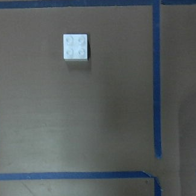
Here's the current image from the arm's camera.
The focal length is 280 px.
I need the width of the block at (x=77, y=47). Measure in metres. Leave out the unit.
0.033

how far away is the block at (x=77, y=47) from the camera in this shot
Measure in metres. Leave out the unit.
0.377

